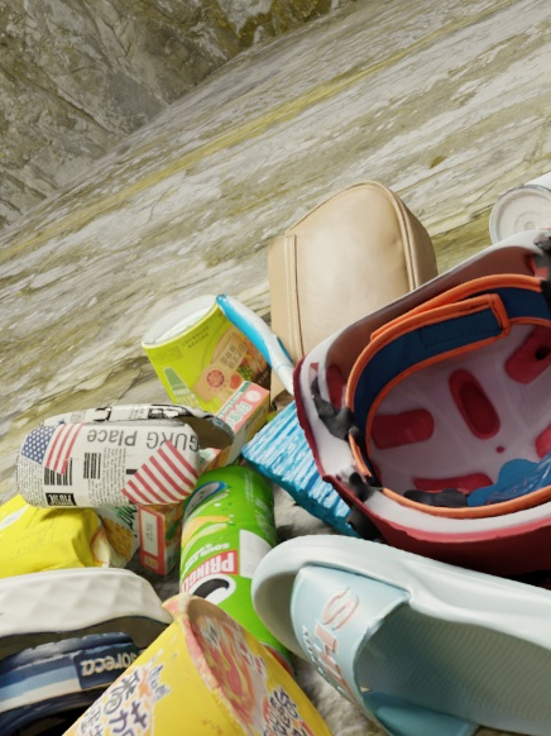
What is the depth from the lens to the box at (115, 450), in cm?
85.5
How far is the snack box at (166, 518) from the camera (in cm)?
92.4
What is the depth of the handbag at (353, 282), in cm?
95.4
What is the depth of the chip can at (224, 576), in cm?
76.4
